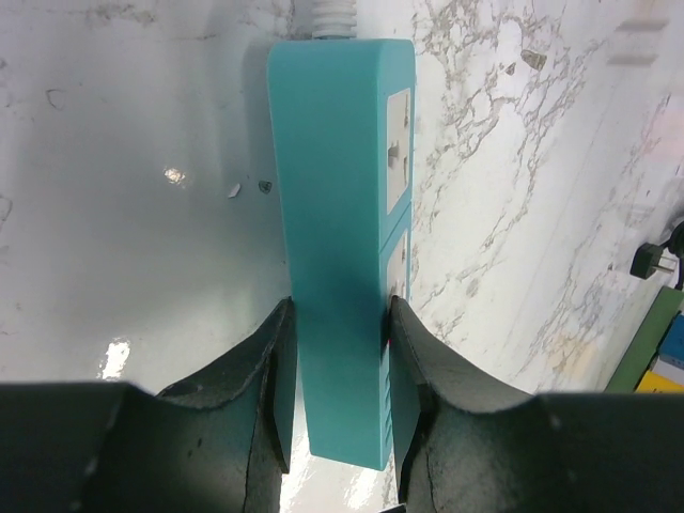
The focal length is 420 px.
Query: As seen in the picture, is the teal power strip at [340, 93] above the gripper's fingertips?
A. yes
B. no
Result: A. yes
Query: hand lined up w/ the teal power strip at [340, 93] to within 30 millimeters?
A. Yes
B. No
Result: B. No
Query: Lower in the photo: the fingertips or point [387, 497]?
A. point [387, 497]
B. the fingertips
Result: A. point [387, 497]
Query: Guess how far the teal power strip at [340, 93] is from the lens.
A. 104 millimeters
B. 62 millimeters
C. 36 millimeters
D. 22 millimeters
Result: A. 104 millimeters
